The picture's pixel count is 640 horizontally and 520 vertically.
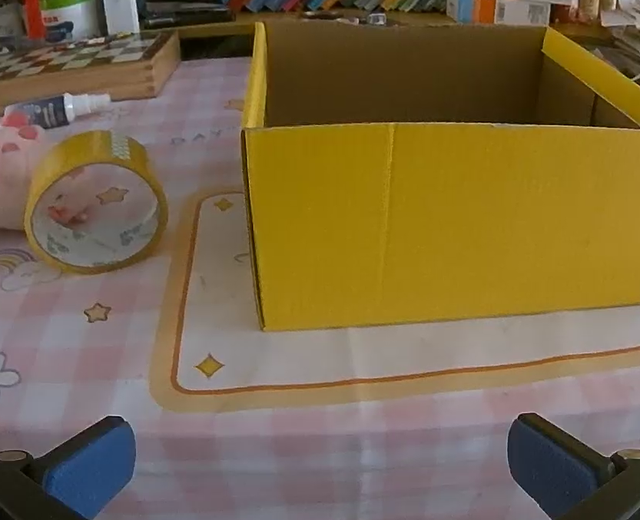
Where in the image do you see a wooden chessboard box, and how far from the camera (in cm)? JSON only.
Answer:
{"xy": [61, 74], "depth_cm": 58.2}

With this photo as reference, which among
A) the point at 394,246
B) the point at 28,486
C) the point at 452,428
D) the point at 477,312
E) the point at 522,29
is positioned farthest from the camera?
the point at 522,29

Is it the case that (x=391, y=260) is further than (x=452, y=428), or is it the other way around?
(x=391, y=260)

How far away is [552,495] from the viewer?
3.97 inches

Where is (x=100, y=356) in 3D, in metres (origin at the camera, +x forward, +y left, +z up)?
(0.292, 0.119, -0.052)

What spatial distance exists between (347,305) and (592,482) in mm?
219

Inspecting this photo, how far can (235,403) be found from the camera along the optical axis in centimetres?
26.8

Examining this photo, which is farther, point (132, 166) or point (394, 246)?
point (132, 166)

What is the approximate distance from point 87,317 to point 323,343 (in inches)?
5.53

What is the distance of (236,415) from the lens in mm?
263

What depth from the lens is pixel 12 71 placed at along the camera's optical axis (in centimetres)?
60.5

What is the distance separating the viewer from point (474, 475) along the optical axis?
0.882 ft

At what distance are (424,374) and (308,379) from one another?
5.8 cm

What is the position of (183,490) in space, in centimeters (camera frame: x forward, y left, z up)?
(26.6, 6.9, -11.5)

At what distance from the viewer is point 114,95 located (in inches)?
23.68

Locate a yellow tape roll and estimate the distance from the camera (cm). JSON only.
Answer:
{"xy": [97, 205], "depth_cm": 42.2}

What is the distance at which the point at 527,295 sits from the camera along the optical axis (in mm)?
307

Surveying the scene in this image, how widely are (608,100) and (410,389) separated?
23.8 cm

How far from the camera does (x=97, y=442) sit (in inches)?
4.17

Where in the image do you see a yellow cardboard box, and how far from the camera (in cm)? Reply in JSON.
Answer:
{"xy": [468, 220], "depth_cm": 27.7}
